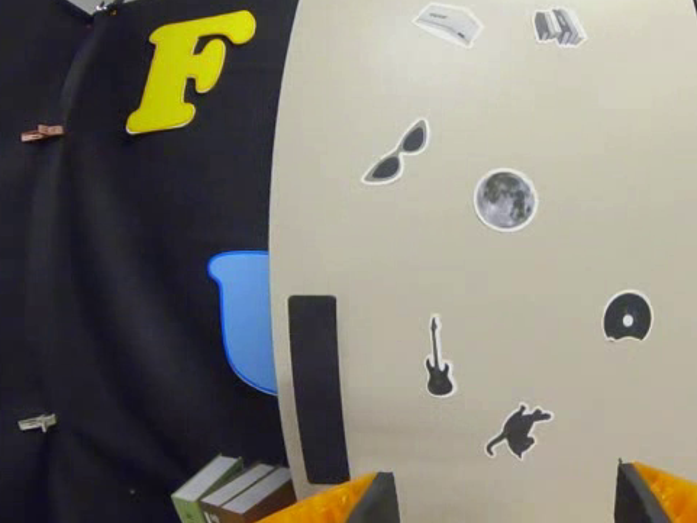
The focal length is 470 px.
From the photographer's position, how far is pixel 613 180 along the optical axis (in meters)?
0.31

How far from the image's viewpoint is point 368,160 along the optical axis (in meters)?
0.33

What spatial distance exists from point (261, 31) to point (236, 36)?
0.06 meters

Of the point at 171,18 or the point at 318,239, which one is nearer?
the point at 318,239

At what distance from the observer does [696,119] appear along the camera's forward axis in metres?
0.31

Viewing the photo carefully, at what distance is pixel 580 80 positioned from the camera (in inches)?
12.54

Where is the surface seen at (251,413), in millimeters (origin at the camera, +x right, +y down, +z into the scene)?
(-210, 336, 897)

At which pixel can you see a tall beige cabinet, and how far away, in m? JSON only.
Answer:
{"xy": [503, 289], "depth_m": 0.319}

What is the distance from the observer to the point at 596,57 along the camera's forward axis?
31.8cm

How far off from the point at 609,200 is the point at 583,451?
8.95 inches

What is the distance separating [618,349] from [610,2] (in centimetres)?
35.3

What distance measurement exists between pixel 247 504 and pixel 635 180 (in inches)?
23.92

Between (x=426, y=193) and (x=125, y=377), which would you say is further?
(x=125, y=377)

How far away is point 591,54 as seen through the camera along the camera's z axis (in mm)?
318

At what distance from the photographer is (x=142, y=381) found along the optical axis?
0.93m

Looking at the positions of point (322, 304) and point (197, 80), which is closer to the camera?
point (322, 304)

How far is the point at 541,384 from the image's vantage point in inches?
12.32

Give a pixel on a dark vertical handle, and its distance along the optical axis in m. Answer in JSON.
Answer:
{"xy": [316, 387], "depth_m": 0.324}

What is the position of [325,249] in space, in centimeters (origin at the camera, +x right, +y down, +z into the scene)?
(-1.6, -0.9, 32.9)
